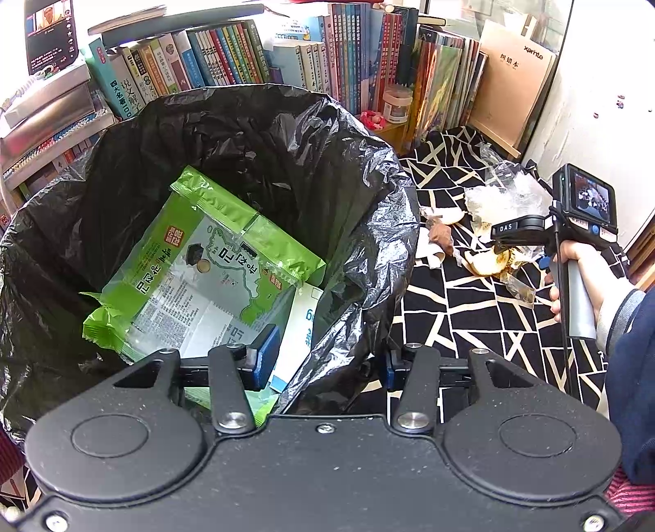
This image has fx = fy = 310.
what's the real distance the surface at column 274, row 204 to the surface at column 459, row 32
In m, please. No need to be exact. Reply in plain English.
Close to 0.67 m.
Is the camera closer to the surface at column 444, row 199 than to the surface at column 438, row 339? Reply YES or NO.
NO
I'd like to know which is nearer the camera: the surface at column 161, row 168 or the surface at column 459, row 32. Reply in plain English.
That's the surface at column 161, row 168.
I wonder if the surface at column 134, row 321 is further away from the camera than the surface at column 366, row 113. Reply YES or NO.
NO
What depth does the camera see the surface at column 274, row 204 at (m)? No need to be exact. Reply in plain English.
Looks like 0.28 m.
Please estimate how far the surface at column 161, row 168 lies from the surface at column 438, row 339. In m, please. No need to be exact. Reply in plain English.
The distance is about 0.36 m.
